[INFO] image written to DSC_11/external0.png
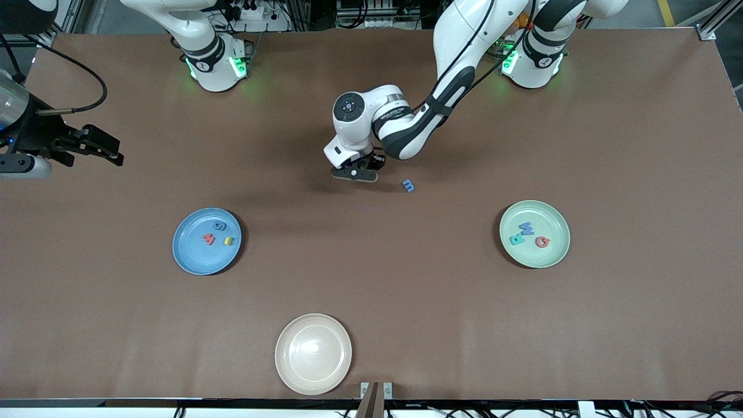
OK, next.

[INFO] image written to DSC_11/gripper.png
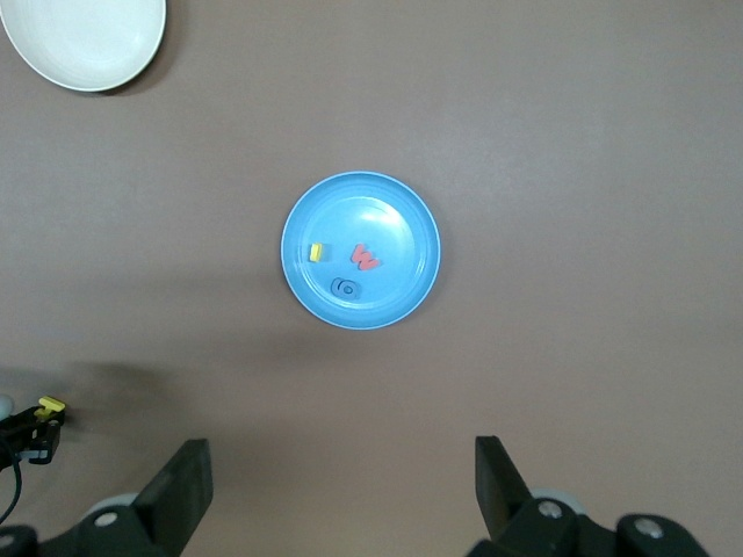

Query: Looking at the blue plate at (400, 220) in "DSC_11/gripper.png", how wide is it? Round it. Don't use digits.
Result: eight inches
